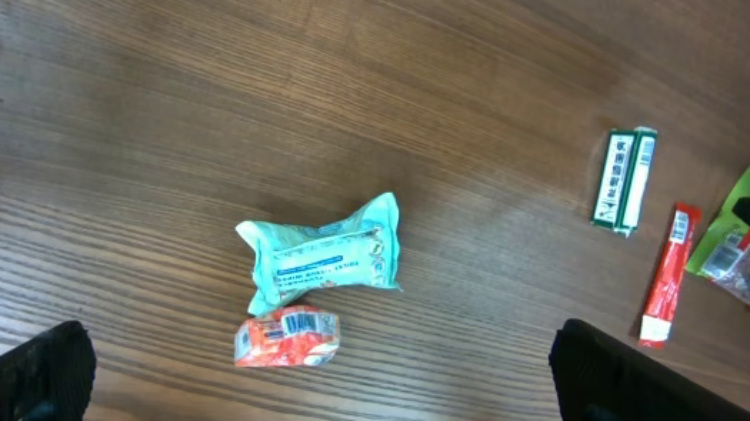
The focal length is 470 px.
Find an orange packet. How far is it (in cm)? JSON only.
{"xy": [289, 338], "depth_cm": 32.9}
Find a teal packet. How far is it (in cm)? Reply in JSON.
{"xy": [325, 253], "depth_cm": 33.2}
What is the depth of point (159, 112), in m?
0.332
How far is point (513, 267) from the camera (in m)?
0.433
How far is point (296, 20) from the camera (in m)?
0.352
